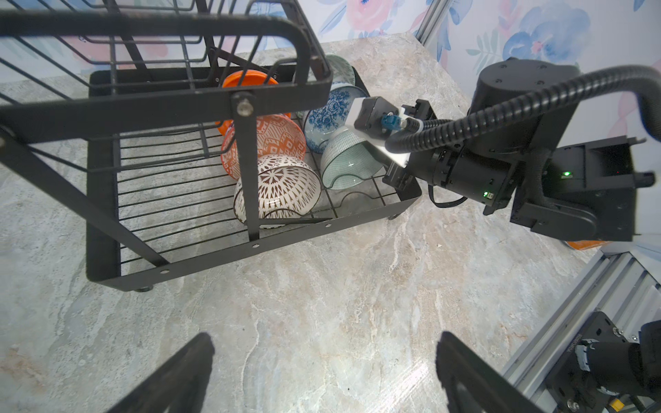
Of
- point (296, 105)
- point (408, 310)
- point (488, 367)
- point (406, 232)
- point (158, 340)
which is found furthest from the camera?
point (406, 232)

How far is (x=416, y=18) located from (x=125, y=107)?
0.823m

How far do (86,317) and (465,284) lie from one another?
52.1 centimetres

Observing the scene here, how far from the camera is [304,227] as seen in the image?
1.025 ft

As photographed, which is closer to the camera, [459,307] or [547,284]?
[459,307]

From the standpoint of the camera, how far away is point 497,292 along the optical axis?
1.294 feet

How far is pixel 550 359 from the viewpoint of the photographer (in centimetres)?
36.4

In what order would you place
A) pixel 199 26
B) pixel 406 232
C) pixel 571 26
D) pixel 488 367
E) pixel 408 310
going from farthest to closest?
pixel 571 26, pixel 406 232, pixel 408 310, pixel 199 26, pixel 488 367

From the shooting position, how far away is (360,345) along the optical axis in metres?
0.312

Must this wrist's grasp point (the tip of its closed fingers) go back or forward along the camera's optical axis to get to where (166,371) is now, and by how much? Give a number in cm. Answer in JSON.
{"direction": "back", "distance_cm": 2.3}

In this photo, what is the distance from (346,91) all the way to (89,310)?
1.449 feet

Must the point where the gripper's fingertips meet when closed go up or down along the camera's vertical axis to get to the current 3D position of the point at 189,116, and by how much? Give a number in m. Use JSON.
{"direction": "up", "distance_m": 0.098}

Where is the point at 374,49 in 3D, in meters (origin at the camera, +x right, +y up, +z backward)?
(0.133, 0.402, -0.614)

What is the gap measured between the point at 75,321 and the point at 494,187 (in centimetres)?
47.0

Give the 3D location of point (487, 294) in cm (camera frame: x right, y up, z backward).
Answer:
(27.4, -13.0, -38.9)

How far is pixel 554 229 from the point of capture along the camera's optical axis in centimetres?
21.1

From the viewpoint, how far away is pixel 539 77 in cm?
17.6

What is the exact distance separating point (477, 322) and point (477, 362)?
367mm

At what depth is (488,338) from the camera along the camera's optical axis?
357 mm

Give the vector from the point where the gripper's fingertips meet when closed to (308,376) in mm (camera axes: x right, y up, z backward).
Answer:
(-19, -139, -190)

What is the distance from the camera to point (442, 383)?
9.1cm

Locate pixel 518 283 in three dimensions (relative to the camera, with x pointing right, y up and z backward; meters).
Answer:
(0.346, -0.120, -0.412)

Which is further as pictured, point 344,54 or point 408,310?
point 344,54

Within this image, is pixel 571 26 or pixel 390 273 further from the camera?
pixel 571 26

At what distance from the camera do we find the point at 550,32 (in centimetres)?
50.1

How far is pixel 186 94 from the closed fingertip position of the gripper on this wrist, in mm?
125

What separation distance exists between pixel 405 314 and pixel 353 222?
0.149 meters
